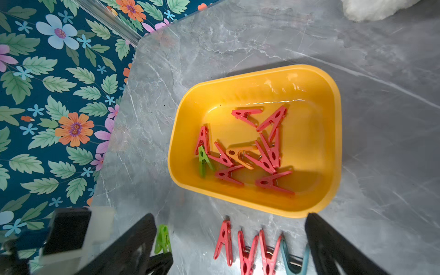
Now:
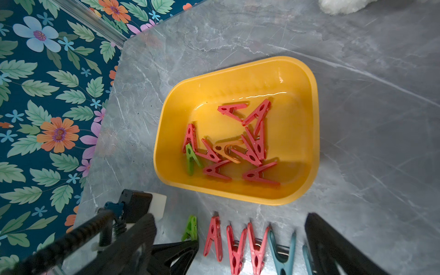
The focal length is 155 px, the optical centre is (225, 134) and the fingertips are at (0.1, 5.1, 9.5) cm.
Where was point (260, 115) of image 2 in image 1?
[276, 121]
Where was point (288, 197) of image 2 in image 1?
[304, 210]
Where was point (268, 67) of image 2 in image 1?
[286, 74]
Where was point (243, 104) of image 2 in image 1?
[258, 110]
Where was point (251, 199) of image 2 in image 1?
[263, 208]
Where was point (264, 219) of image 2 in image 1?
[276, 227]
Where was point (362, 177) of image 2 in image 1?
[383, 192]
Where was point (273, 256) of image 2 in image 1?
[285, 265]
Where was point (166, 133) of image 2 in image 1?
[180, 134]
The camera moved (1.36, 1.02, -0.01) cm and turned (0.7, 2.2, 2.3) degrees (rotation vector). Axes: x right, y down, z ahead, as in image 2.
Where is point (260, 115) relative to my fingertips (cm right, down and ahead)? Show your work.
Match in image 1: (276, 121)
Lens distortion: small
With the camera's turn undone = (276, 121) rotated by (-0.7, -2.2, -2.3) degrees = (269, 121)
Disparity in x = 269 - 260 = 9 px, too small to triangulate
Estimated depth: about 24.6 cm
Right of the camera: about 5.5 cm
Down from the camera: about -2.8 cm
From the fingertips = (right, down, depth) - fingertips = (5.5, -2.8, 24.6) - (0.1, 5.1, 9.5) = (5.4, -7.9, 15.1) cm
Would closing now pinch that exact spot? no
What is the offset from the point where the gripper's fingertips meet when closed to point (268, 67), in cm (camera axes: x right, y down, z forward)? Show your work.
Match in image 1: (286, 74)
Lens distortion: small
With the camera's turn undone = (286, 74) rotated by (-0.7, -2.2, -2.3) degrees = (277, 75)
Disparity in x = 277 - 268 = 9 px, too small to triangulate
Estimated depth: about 20.5 cm
Right of the camera: about 5.6 cm
Down from the camera: about -8.3 cm
From the fingertips = (right, down, depth) - fingertips = (5.6, -8.3, 20.5) - (0.1, 5.1, 9.5) = (5.5, -13.4, 11.0) cm
Would closing now pinch that exact spot? no
